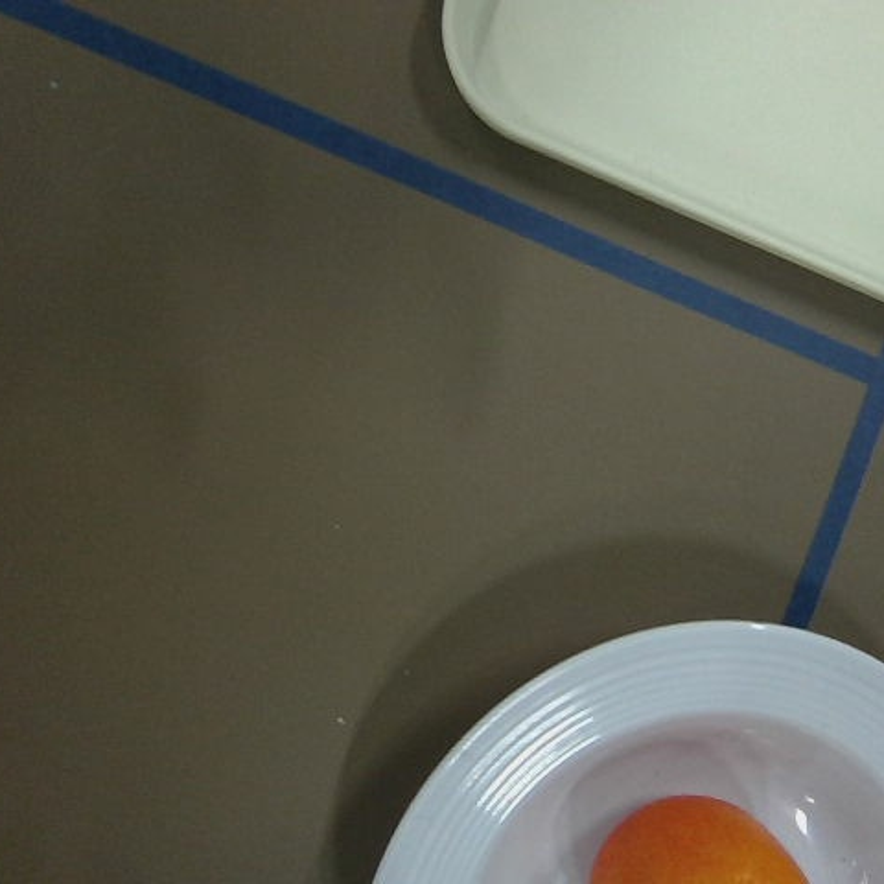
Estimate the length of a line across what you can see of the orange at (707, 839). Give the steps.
True span ≈ 5.2 cm
Edges: (606, 839), (776, 839)
Apparent span = 776 - 606 = 170 px
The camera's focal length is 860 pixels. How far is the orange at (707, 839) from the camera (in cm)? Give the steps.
Depth = focal length * true span / apparent span = 860 * 5.2 / 170 = 26.3 cm
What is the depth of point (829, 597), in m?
0.301
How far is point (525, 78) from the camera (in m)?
0.277
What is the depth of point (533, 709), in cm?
25.2
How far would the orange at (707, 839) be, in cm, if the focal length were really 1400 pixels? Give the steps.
Depth = focal length * true span / apparent span = 1400 * 5.2 / 170 = 42.8 cm
